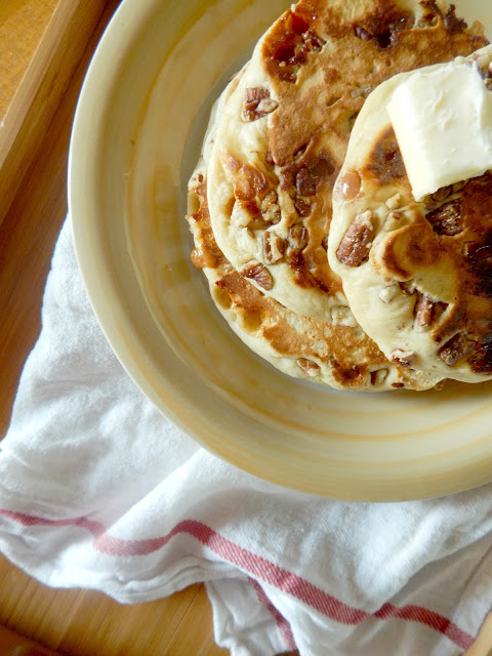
> i need the depth for the pecan piece at (357, 241)
(Unit: inches) No need to be exact. Just the number.
12
